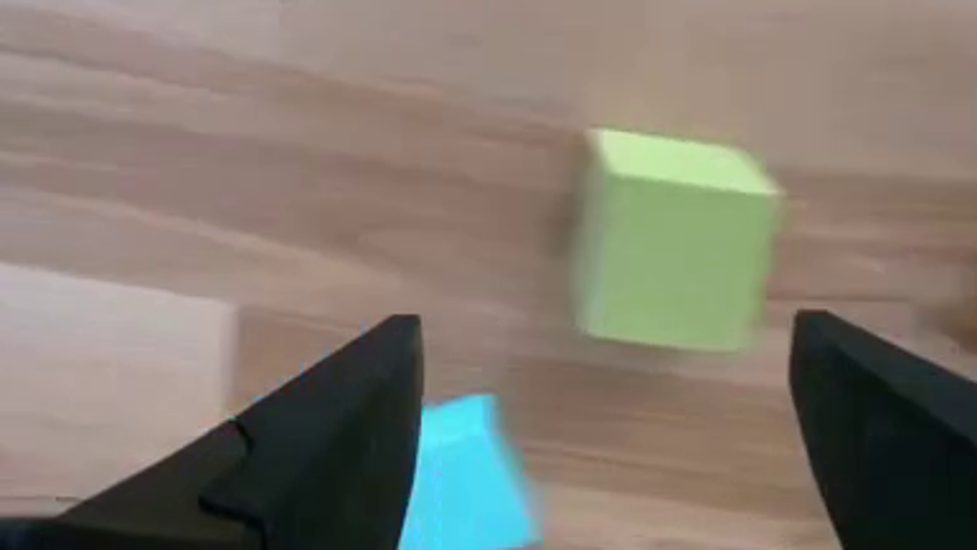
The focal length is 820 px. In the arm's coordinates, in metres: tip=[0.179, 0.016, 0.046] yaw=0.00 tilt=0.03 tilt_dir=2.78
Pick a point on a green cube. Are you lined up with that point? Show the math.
Green cube: pixel (676, 236)
Spot straight below the gripper: (607, 254)
Error right in the picture ≈ 0.011 m
Error up in the picture ≈ 0.003 m
Picture right, in the arm's axes = (cos(yaw), sin(yaw)) = (cos(0.00), sin(0.00)) = (1.000, 0.000)
Picture up, in the arm's axes = (-sin(yaw), cos(yaw)) = (0.000, 1.000)
Move = error right × picture right + error up × picture up = 0.011 × (1.000, 0.000) + 0.003 × (0.000, 1.000) = (0.011, 0.003) m
New position = tip + move = (0.179, 0.016) + (0.011, 0.003) = (0.190, 0.019) m
Length of the move = √(0.011² + 0.003²) = 0.011 m
Lined up (within 0.02 m)? 0.011 < 0.02, so yes
